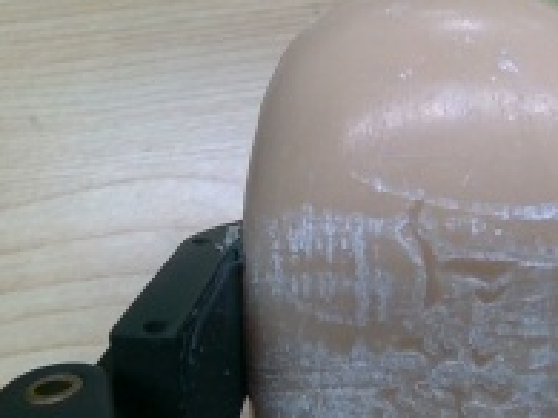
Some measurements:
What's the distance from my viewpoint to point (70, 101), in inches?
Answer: 7.2 in
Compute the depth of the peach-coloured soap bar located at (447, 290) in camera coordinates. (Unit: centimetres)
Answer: 7.1 cm
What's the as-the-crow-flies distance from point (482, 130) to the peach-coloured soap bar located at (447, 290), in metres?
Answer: 0.019 m
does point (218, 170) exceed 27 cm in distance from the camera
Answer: No
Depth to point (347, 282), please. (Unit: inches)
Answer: 2.9 in
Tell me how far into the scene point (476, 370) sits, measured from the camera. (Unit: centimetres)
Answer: 7.0 cm
